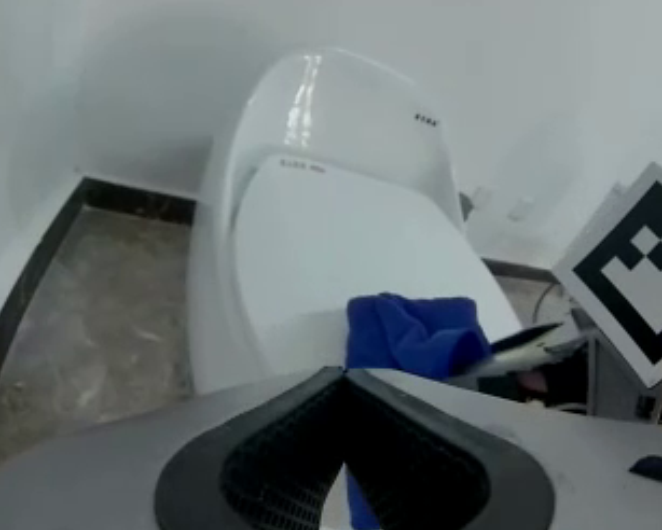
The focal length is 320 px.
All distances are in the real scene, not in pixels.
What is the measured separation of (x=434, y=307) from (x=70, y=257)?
2.728ft

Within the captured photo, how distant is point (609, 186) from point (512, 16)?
1073mm

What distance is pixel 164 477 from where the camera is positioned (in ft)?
0.185

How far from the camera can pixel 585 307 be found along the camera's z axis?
115 mm

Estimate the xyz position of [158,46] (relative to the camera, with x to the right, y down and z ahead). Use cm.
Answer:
(-39.2, -47.6, 57.4)

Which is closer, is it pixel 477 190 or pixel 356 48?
pixel 356 48

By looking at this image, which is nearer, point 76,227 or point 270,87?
point 270,87

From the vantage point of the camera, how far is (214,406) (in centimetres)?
8.7

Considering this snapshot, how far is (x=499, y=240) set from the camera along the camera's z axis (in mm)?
1332

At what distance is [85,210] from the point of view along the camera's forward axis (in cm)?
78.0

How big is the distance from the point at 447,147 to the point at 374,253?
31.7 centimetres

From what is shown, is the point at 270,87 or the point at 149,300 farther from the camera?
the point at 149,300

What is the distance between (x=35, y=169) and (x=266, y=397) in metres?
0.760

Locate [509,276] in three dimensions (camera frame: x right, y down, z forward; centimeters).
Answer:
(89.8, 7.9, 153.3)

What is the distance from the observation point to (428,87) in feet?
2.571

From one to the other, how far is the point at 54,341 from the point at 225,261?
1.748 feet

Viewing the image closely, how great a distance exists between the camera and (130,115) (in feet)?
2.185

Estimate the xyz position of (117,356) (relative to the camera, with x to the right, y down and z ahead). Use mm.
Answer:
(-427, 197, 593)

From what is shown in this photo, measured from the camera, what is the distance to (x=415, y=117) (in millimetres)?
525

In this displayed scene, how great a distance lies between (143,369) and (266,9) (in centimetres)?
80.7

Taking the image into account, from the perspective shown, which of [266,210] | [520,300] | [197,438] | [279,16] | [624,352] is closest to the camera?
[197,438]

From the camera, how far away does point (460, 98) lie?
2.708 feet

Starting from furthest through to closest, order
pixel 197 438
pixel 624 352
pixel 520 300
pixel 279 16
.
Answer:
pixel 520 300, pixel 279 16, pixel 624 352, pixel 197 438
